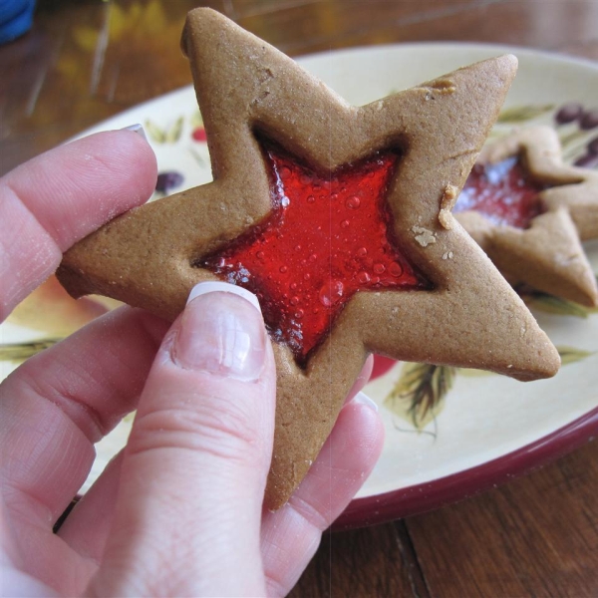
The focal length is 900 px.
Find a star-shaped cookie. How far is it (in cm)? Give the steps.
Pixel: (325, 160)
Opposite edges: (213, 168), (556, 356)
Size in pixels = √((556 − 213)² + (356 − 168)²) = 391 px
True size ≈ 6.8 cm
Depth = focal length × true size / size in pixels = 900 × 6.8 / 391 = 15.7 cm
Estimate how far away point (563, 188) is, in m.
0.23
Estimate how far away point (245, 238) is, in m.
0.16
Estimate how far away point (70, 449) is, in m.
0.18
